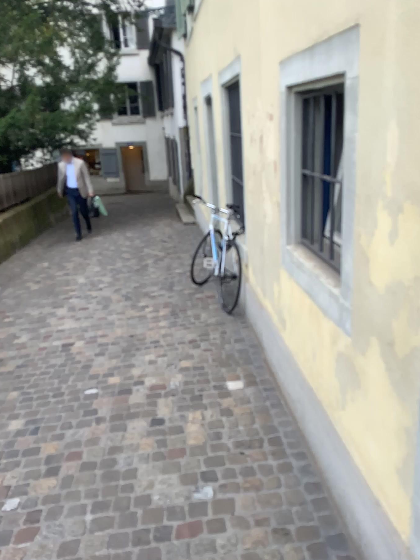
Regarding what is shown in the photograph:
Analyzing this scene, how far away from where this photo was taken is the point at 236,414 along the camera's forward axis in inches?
110

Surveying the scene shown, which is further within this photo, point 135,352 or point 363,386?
point 135,352

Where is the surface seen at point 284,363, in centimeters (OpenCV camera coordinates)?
(44, 49, 284)

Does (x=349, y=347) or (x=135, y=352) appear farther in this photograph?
(x=135, y=352)

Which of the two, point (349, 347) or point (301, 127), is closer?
point (349, 347)

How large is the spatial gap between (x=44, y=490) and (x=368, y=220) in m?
1.90

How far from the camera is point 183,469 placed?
92.4 inches

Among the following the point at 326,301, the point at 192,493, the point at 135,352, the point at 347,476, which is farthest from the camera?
the point at 135,352

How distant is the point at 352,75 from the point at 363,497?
1414mm

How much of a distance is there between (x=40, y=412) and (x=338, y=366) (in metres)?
1.98

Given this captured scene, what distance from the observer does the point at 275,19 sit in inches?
101

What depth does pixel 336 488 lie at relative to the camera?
6.62 feet

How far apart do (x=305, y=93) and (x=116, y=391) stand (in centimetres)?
215

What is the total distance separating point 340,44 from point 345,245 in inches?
27.7

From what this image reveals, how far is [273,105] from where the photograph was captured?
9.27 feet

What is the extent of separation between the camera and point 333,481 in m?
2.04

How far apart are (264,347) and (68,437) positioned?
153 centimetres

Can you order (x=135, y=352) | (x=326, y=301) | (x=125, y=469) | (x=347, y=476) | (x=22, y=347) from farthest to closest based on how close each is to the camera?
1. (x=22, y=347)
2. (x=135, y=352)
3. (x=125, y=469)
4. (x=326, y=301)
5. (x=347, y=476)

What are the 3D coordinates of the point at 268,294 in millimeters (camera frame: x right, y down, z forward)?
(419, 102, 3420)

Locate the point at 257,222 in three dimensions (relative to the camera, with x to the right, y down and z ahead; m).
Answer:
(0.37, -0.44, 3.74)

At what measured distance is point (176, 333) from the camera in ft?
13.3

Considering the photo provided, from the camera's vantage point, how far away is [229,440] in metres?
2.55

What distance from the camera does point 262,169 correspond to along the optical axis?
3.55 metres
